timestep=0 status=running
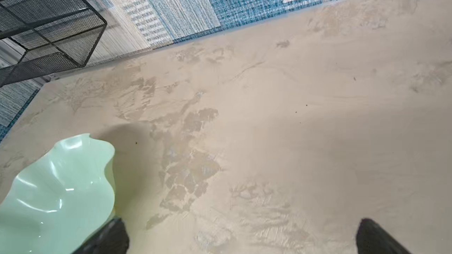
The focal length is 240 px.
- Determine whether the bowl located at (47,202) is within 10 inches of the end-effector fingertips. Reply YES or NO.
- NO
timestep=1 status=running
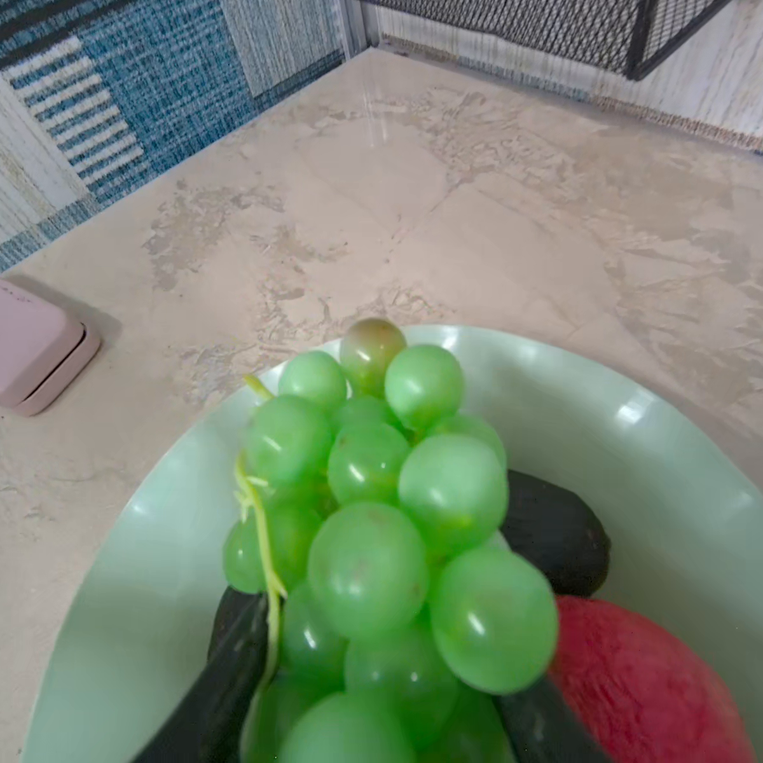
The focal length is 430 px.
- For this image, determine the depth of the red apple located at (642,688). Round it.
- approx. 4 inches
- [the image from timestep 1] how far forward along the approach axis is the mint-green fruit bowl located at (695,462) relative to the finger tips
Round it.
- approx. 2 inches
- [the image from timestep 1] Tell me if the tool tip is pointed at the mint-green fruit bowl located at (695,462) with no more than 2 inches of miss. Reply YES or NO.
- NO
